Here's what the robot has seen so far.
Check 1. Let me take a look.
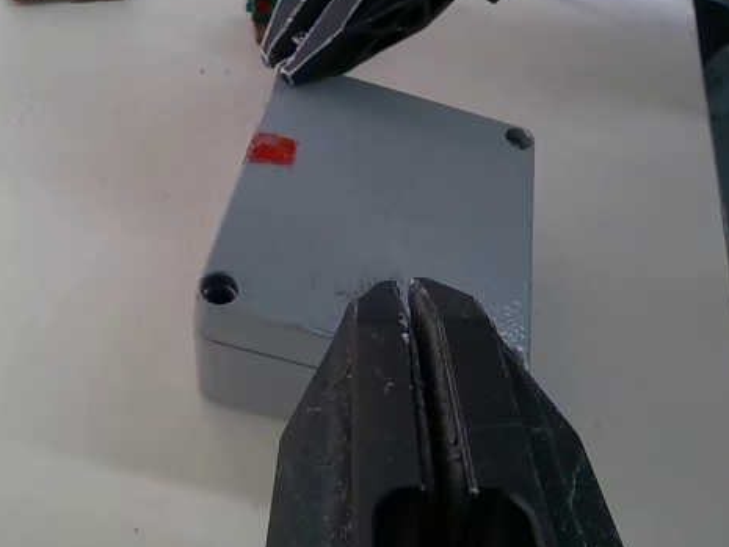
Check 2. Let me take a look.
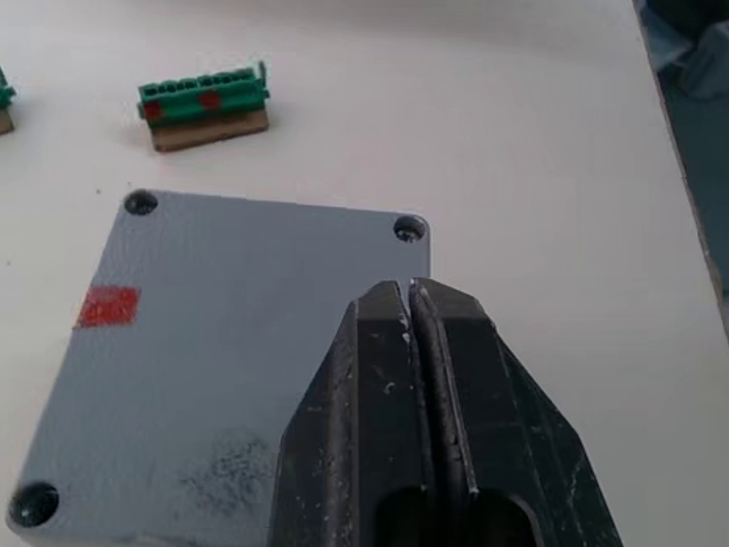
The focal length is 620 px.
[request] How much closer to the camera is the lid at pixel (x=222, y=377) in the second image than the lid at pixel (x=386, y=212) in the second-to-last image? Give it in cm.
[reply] 2.3 cm
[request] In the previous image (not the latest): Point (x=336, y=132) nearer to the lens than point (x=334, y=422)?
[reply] nope
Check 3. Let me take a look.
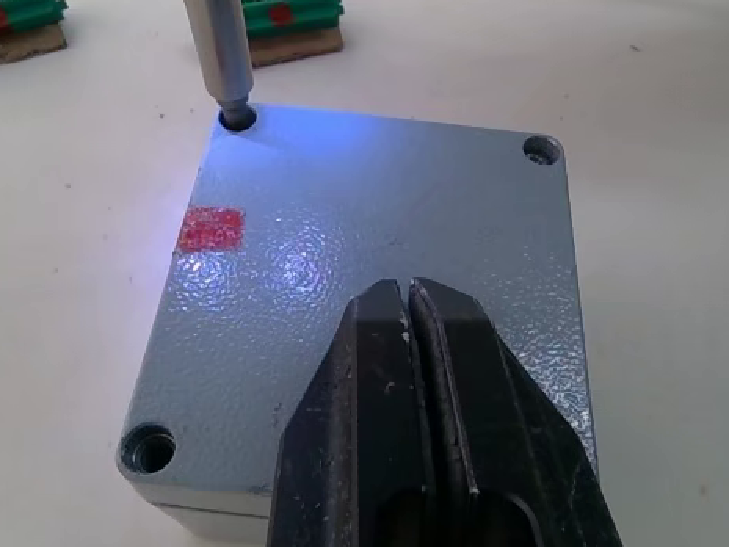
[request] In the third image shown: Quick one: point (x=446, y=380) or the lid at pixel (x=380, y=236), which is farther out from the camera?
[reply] the lid at pixel (x=380, y=236)
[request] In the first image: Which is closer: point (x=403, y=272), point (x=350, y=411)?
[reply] point (x=350, y=411)
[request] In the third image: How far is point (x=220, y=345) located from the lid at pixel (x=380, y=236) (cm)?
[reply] roughly 3.4 cm
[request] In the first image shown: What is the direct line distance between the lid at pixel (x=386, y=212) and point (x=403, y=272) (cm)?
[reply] roughly 1.6 cm
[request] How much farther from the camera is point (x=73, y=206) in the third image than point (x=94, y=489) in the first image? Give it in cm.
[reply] 2.4 cm
